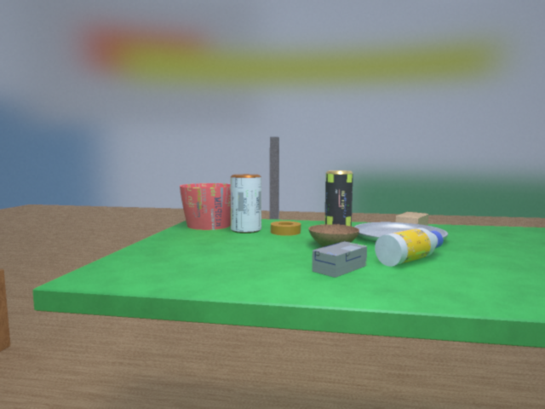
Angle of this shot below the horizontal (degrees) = 8
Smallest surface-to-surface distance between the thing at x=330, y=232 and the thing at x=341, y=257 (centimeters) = 5.2
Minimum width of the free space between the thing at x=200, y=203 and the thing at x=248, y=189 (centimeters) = 1.0
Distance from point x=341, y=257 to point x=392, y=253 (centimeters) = 9.5
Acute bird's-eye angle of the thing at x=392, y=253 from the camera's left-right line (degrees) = 37
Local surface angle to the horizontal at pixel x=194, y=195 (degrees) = 83
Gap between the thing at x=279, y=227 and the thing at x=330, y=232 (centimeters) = 7.5
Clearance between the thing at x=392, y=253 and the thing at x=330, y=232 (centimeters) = 6.7
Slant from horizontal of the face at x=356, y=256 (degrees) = 90
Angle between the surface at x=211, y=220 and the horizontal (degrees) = 78
